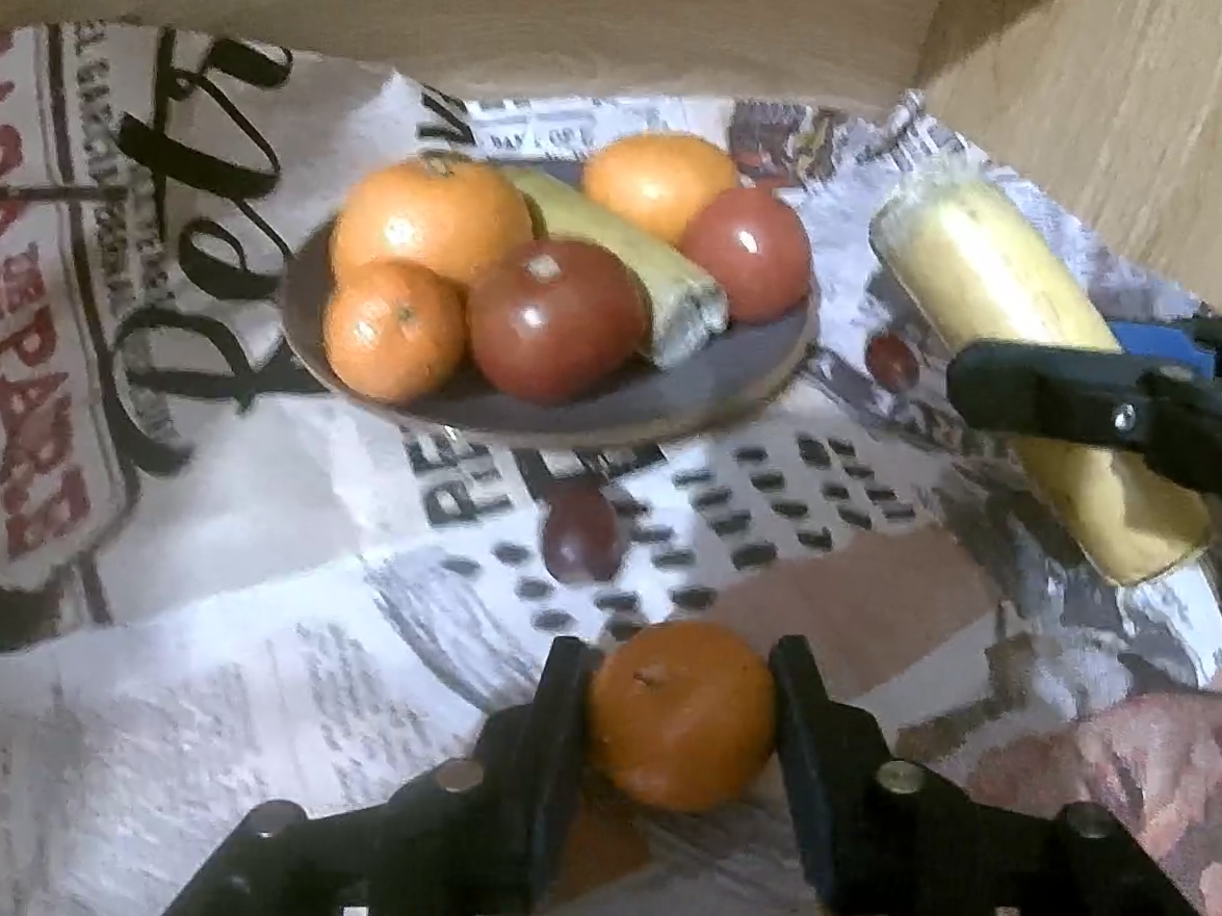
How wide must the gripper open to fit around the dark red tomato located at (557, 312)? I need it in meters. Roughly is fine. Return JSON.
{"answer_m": 0.05}
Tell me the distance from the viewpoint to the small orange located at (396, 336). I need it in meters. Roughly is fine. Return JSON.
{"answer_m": 0.14}
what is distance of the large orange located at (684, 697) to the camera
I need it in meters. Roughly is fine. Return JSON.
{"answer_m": 0.10}
